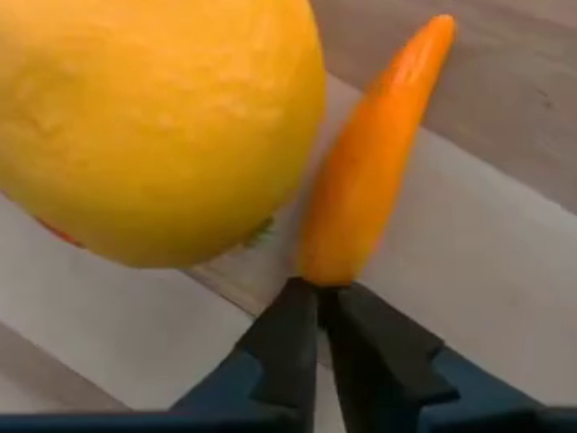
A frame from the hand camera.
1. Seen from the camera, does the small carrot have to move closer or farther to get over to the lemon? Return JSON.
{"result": "closer"}
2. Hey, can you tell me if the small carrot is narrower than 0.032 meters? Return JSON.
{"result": true}
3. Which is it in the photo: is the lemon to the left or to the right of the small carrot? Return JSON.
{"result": "left"}
